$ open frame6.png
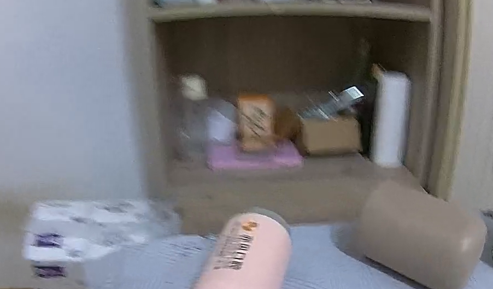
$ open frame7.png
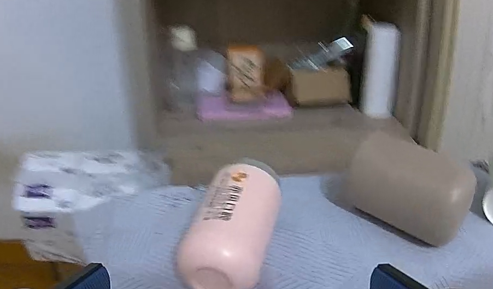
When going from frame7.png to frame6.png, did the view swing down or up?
up
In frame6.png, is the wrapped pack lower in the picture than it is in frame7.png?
yes
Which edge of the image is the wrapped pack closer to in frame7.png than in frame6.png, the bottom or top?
top
